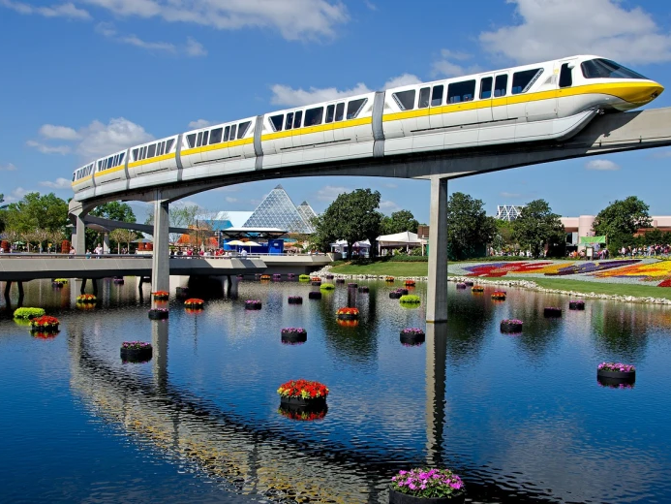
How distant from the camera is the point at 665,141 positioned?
31169mm

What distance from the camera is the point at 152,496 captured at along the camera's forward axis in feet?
51.1

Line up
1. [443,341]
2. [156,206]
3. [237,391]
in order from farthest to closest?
[156,206]
[443,341]
[237,391]

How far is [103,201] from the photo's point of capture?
7825 cm

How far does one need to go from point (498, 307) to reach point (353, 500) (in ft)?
147

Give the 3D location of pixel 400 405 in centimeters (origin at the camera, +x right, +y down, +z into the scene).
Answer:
(241, 570, 2374)

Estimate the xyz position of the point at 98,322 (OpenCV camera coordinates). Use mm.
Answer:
(-17239, 5103, 47085)

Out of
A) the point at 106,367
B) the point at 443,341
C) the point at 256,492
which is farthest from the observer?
the point at 443,341

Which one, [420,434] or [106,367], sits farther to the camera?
[106,367]

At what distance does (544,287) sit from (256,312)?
1548 inches

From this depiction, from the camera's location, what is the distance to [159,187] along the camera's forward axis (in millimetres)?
62617

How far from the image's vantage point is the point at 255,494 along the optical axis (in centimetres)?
1576

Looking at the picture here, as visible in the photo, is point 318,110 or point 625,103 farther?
point 318,110

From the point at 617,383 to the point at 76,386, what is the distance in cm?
2302

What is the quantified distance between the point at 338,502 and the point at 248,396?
10.3 meters

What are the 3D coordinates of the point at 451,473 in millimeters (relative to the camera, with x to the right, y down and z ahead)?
(2837, 5399, 15581)

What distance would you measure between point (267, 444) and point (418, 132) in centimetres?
2472

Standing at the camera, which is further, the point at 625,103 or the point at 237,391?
the point at 625,103

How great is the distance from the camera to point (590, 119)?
108 ft

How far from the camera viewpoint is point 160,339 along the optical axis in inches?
1533

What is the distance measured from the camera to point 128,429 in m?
20.9

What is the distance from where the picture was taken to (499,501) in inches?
604

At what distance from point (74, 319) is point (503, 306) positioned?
1445 inches
